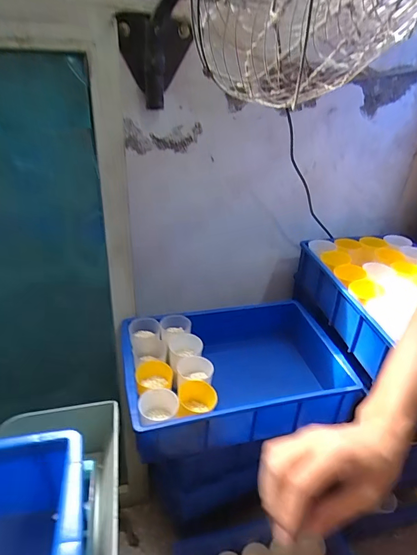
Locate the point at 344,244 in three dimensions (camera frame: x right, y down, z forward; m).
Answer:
(0.314, -0.076, 0.883)

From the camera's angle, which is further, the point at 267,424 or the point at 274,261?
the point at 274,261

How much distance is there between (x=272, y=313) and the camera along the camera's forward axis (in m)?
0.842

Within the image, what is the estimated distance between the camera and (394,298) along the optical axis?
0.687 m

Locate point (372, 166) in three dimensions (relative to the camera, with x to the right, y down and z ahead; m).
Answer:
(0.390, -0.266, 0.915)

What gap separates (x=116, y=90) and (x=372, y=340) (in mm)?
613

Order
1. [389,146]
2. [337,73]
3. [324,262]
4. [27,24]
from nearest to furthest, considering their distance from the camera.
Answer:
[337,73]
[27,24]
[324,262]
[389,146]

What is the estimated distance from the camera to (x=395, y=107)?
2.808ft

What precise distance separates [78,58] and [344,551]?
1.063 m

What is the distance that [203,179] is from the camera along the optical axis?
33.32 inches

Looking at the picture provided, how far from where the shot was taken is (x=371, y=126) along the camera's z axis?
2.830 ft

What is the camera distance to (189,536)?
0.794 m

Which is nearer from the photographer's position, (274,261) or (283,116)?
(283,116)

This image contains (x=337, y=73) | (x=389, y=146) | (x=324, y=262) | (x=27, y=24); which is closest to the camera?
(x=337, y=73)

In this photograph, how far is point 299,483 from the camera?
30.2 cm

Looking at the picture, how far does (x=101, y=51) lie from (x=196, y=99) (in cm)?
22.0

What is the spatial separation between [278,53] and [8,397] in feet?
2.933

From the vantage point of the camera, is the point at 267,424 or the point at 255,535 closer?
the point at 267,424

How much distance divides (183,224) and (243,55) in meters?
0.408

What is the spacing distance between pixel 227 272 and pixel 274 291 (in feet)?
0.442

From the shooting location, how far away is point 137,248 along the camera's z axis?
0.912 meters

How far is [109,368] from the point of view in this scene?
970 mm

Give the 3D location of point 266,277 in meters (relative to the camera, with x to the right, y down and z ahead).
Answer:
(0.154, 0.001, 1.022)
